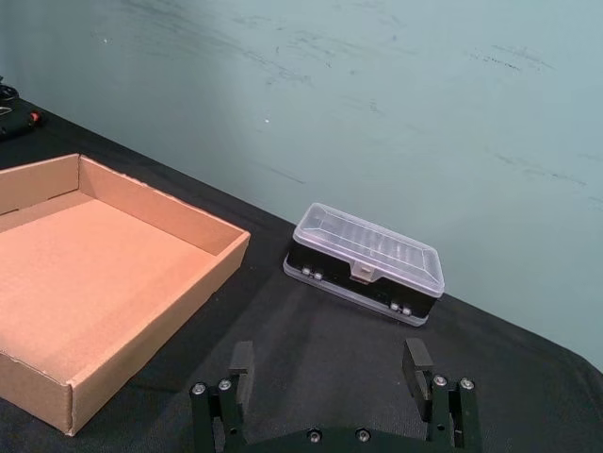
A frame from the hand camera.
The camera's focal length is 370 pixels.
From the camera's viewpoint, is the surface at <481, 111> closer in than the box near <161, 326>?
No.
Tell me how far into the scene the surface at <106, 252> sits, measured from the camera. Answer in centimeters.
Roughly 32.0 cm.
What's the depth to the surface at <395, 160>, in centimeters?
Roughly 67.3 cm.
